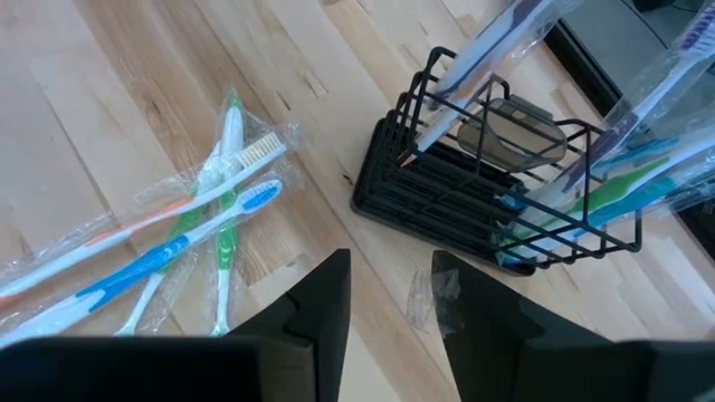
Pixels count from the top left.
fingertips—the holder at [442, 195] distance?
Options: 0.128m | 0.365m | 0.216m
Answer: 0.128m
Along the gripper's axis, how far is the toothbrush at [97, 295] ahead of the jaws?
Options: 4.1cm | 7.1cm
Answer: 7.1cm
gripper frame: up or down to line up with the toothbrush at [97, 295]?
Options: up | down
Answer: down
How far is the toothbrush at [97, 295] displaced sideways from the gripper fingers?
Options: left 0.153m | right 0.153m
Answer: left 0.153m
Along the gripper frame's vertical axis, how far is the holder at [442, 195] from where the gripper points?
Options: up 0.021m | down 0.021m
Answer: down 0.021m
